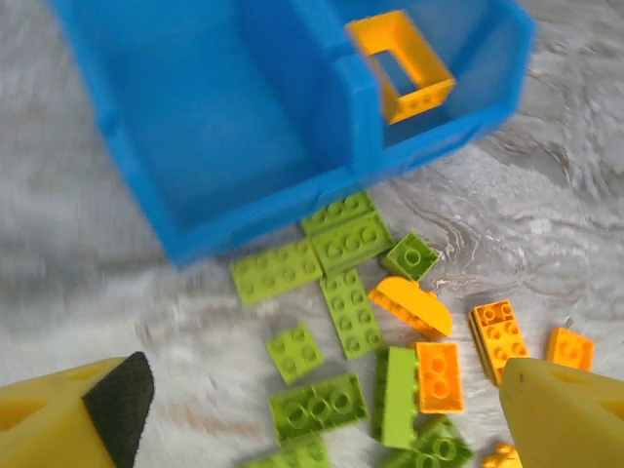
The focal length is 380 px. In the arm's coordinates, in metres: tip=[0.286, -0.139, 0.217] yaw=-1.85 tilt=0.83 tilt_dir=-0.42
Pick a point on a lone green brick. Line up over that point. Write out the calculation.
Lone green brick: pixel (294, 351)
Going straight down, the gripper lands at: (280, 382)
Offset right in the picture ≈ 0.009 m
Offset up in the picture ≈ 0.020 m
Picture right, in the arm's axes = (cos(yaw), sin(yaw)) = (cos(-1.85), sin(-1.85)) = (-0.276, -0.961)
Picture up, in the arm's axes = (-sin(yaw), cos(yaw)) = (0.961, -0.276)
Move = offset right × picture right + offset up × picture up = 0.009 × (-0.276, -0.961) + 0.020 × (0.961, -0.276) = (0.017, -0.014) m
Target = tip + move = (0.286, -0.139) + (0.017, -0.014) = (0.303, -0.153) m
Distance to move = √(0.017² + (-0.014)²) = 0.022 m
Already lined up (within 0.02 m)? 0.022 ≥ 0.02, so no
